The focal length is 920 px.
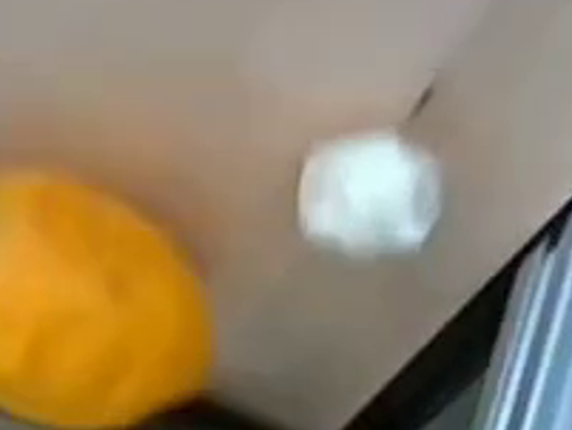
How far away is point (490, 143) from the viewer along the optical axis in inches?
9.61

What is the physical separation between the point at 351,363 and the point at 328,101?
0.280 feet

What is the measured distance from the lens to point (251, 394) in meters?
0.280

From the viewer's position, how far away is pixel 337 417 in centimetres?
28.9

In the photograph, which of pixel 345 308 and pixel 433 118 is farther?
pixel 345 308

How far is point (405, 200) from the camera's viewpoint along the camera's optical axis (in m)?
0.225

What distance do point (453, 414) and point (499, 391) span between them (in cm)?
3.3

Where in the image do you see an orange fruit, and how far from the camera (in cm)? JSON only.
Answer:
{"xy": [55, 297], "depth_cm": 19.1}

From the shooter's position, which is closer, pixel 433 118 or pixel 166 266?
pixel 166 266

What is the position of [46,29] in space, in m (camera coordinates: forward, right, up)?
(0.209, -0.054, 0.042)

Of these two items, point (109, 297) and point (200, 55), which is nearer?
point (109, 297)

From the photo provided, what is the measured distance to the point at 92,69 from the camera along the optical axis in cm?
21.6

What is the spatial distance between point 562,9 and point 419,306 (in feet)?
0.280

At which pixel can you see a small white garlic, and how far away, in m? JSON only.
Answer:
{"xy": [371, 192], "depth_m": 0.224}

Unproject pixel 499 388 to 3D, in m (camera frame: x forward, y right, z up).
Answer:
(0.258, 0.056, -0.047)

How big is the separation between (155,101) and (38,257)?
52 mm

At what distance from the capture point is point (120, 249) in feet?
0.675

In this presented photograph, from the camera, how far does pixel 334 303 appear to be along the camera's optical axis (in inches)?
10.42

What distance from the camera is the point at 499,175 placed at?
24.9 cm
